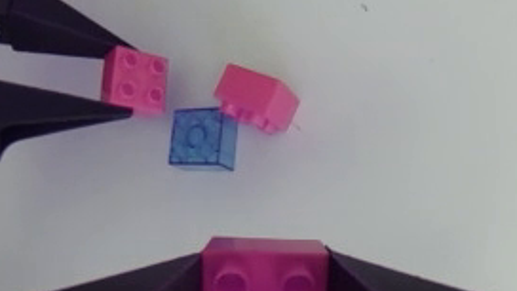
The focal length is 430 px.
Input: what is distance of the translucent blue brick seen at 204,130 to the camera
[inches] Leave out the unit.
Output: 9
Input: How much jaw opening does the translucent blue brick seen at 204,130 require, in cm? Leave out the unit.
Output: 4
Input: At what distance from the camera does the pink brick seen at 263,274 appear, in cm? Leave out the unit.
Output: 10
